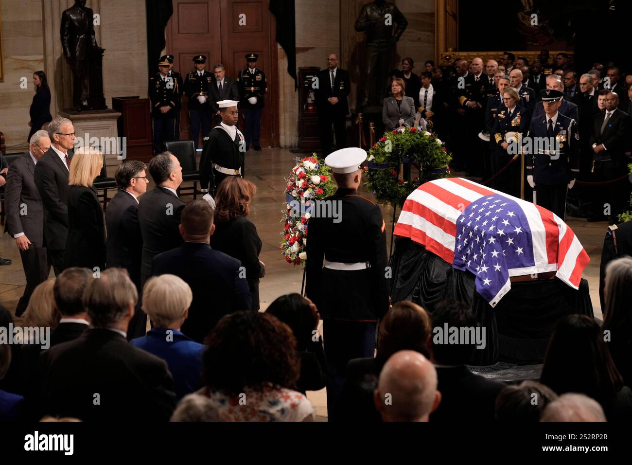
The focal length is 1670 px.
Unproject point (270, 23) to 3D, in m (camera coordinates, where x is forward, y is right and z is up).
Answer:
(33.62, -0.91, 4.21)

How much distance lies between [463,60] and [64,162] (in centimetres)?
1668

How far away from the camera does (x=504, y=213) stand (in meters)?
11.6

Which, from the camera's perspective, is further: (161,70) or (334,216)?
(161,70)

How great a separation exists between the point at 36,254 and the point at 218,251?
527cm

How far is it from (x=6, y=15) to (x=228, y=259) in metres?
21.5

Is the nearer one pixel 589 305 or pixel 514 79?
pixel 589 305

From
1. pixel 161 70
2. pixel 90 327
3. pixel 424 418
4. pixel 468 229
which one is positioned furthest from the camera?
pixel 161 70

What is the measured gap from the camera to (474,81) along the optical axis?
2727cm

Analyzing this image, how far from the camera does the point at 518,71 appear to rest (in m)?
22.6

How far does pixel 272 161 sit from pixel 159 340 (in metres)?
23.4

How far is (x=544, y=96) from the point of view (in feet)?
59.1

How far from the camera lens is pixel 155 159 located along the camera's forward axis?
10.9 m

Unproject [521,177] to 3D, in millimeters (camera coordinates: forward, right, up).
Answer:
(20156, 2476, 665)

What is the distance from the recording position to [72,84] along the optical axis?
30.2 meters

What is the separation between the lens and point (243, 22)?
109 ft

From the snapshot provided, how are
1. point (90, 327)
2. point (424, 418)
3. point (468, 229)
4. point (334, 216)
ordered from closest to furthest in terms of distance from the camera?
point (424, 418)
point (90, 327)
point (334, 216)
point (468, 229)

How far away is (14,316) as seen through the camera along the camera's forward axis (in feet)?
47.0

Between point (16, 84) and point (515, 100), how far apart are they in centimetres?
1237

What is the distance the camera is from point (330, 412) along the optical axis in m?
8.88

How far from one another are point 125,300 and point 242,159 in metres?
10.6

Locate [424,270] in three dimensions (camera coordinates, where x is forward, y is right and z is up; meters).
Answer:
(13.52, 0.88, -0.31)
